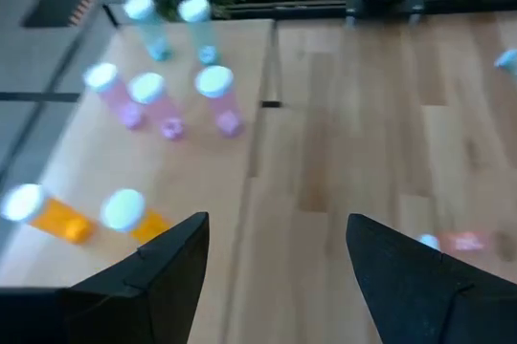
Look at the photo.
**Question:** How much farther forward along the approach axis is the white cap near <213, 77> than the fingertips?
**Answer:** About 0.163 m.

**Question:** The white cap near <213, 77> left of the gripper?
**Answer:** Yep.

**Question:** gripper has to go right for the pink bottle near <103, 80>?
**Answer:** Nope.

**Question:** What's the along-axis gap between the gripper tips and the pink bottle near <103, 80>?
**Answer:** 0.171 m.

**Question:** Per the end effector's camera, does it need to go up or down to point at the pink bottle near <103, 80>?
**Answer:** That's a move up.

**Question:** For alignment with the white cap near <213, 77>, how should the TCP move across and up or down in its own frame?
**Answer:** You'd move 0.044 m left and 0.044 m up.

